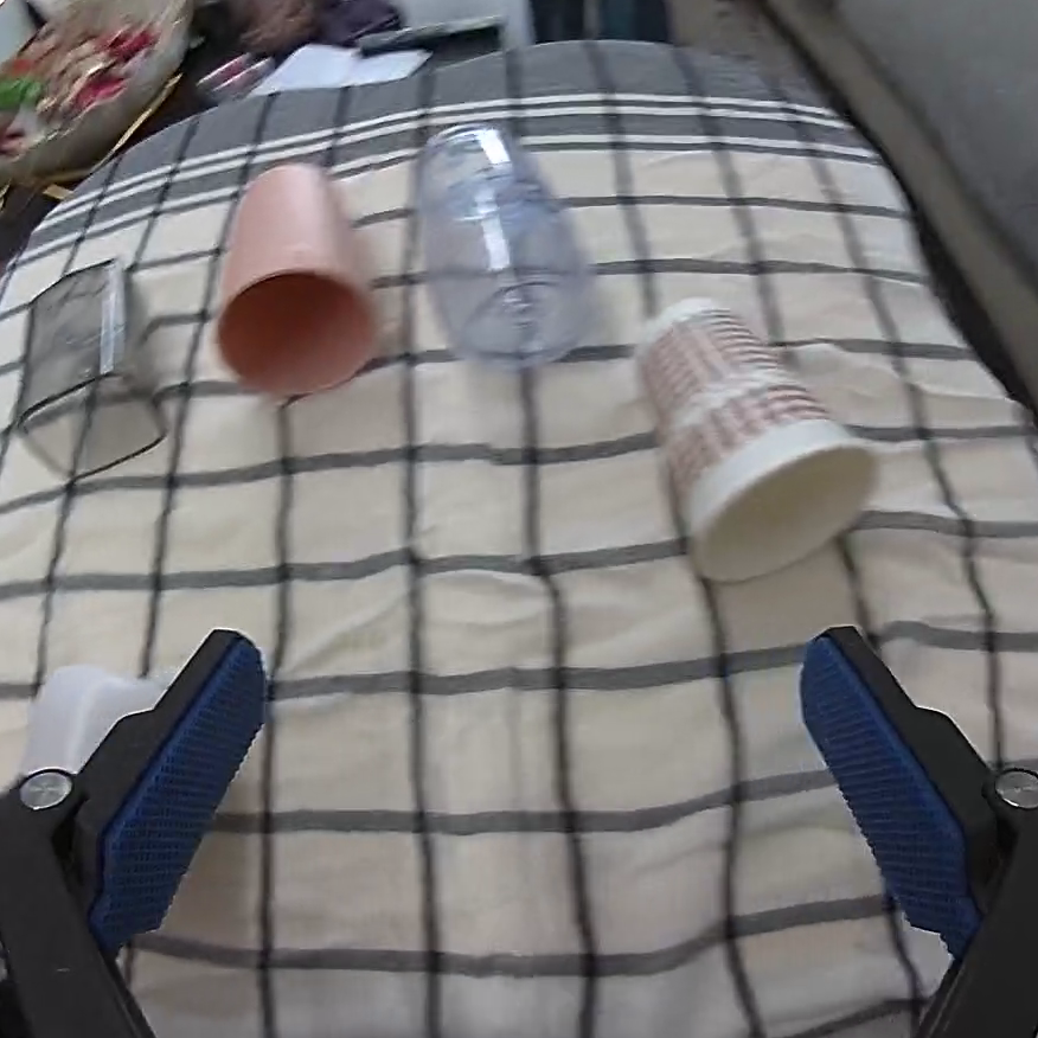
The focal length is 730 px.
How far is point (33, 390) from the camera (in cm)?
27.7
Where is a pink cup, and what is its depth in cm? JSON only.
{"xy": [294, 256], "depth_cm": 28.6}
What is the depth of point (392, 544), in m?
0.289
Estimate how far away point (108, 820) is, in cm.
6.6
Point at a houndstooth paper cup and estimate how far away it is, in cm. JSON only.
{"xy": [768, 475], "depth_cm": 22.0}
